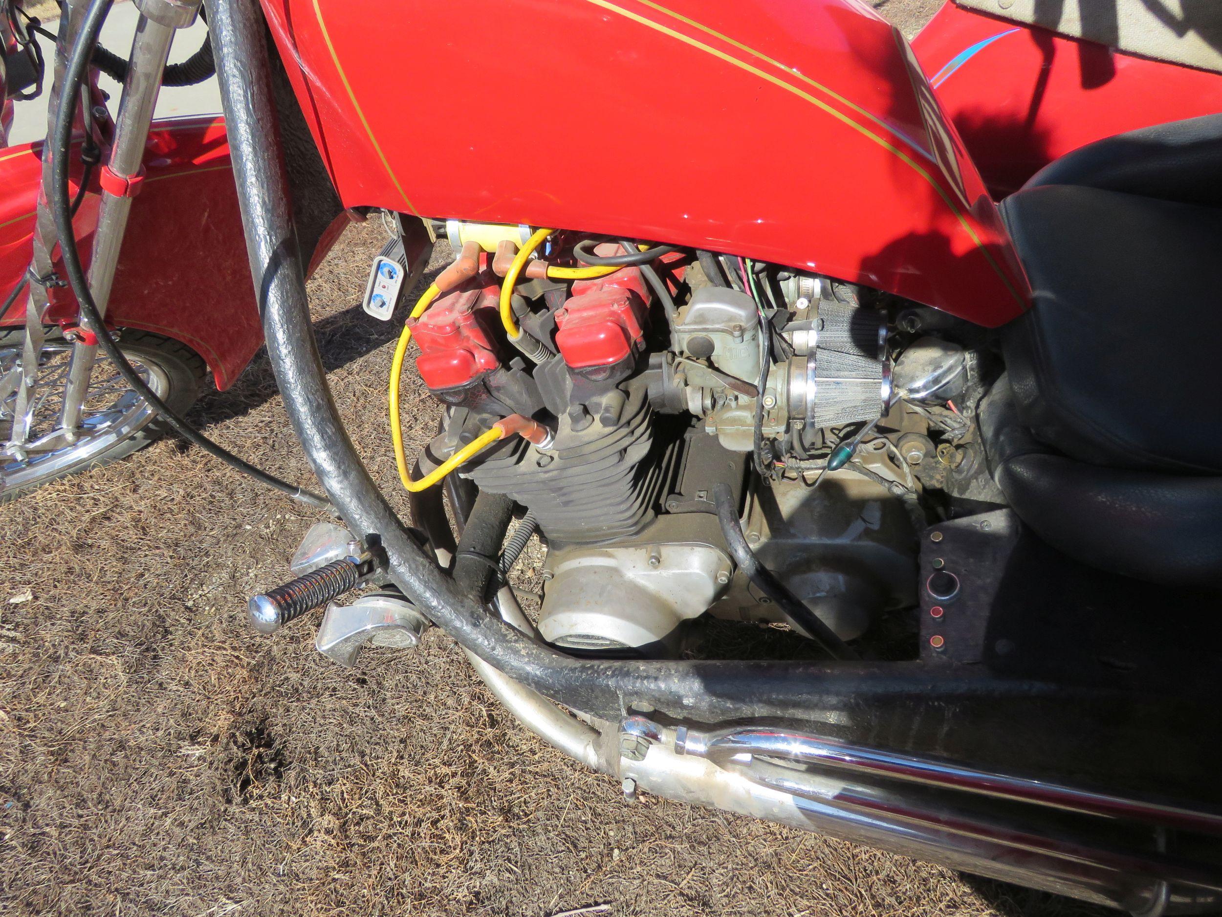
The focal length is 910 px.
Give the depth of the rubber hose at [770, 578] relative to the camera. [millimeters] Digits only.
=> 893
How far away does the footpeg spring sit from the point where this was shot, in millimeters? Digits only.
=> 822
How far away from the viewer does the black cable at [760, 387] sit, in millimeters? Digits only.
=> 855
